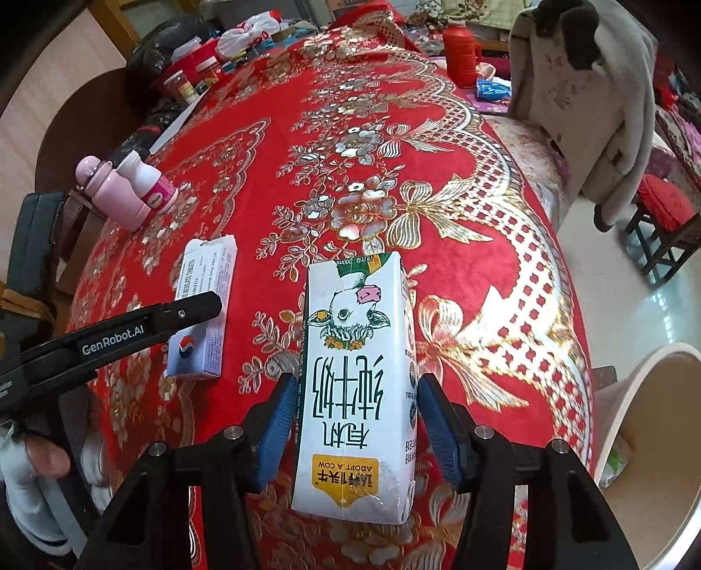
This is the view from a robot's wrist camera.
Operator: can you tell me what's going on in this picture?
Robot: a black gripper is around a white carton with a cow on it, over a table with a red and gold floral cloth, with a small box, pink bottles and other clutter further back.
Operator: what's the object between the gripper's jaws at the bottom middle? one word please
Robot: carton
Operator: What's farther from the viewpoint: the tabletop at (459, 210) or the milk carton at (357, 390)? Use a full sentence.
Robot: Comparing how far the tabletop at (459, 210) and the milk carton at (357, 390) are from the camera, the farther is the tabletop.
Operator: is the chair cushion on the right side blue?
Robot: no, it's red
